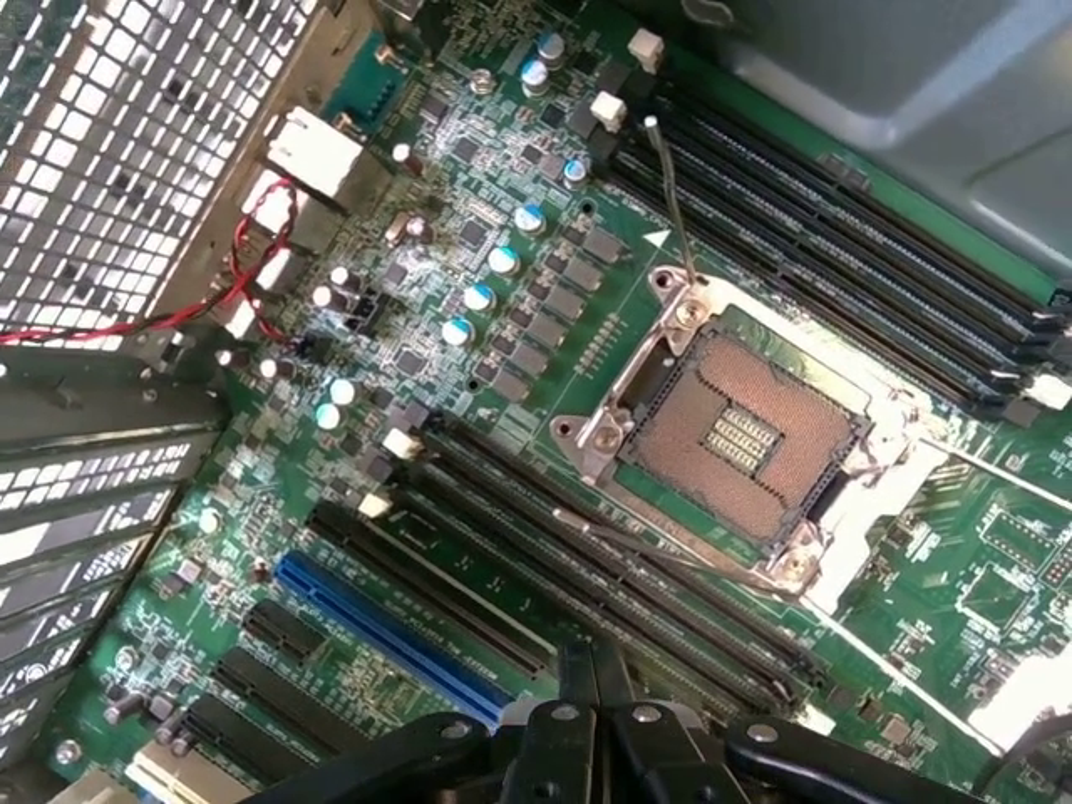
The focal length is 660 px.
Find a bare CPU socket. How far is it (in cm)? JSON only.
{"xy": [737, 427], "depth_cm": 20.8}
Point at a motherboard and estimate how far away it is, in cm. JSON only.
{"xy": [505, 320], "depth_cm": 21.2}
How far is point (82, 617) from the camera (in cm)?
21.5
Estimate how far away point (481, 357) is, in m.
0.214
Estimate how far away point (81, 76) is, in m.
0.127
